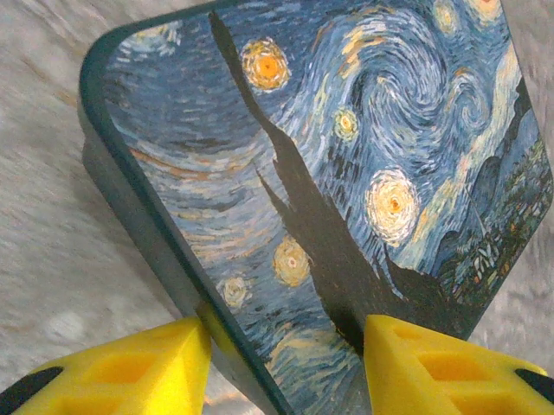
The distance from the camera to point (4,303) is 11 cm.
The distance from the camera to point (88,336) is 12 cm.
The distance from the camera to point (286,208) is 8 cm.
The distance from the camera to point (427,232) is 11 cm.
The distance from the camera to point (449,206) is 12 cm.
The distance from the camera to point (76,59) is 13 cm.
